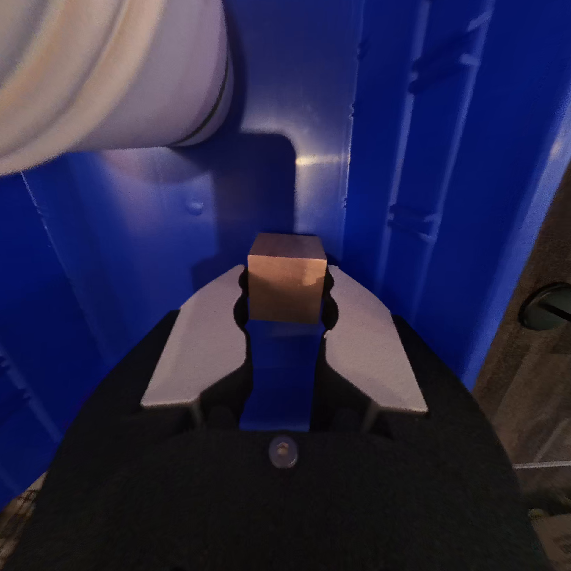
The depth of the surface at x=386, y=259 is 4.3 inches.
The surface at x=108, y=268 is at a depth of 6.2 inches.
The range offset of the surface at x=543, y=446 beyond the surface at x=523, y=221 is 58.8 inches.
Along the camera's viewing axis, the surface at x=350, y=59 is 4.6 inches out.
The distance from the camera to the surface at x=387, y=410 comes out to 2.4 inches.
